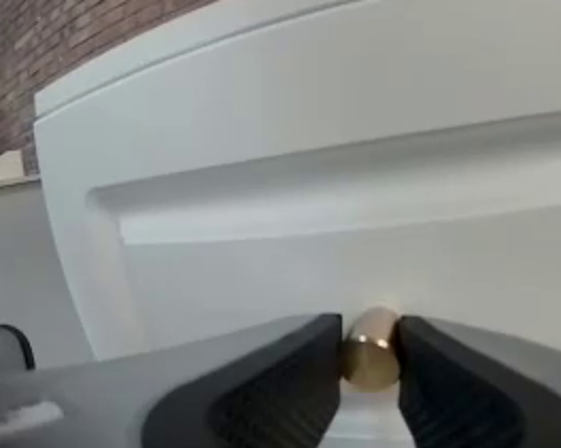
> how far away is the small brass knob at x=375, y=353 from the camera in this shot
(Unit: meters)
0.104 m
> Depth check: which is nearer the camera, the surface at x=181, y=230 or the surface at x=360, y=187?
the surface at x=360, y=187
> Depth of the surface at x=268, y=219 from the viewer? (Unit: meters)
0.129 m
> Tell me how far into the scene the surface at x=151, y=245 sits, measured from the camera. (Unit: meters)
0.161 m
